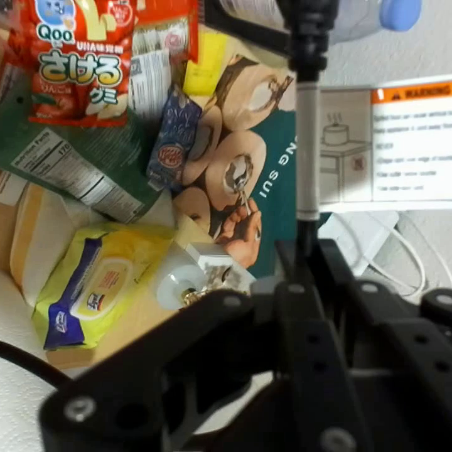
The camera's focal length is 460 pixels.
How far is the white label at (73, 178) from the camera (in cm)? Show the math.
True span ≈ 15.0 cm
Edge pixels: (28, 145), (129, 220)
Apparent span = √((129 − 28)² + (220 − 145)²) = 126 px
Depth = focal length × true span ÷ apparent span = 460 × 15.0 ÷ 126 = 54.8 cm
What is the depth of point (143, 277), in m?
0.654
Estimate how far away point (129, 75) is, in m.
0.487
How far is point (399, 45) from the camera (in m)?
0.544
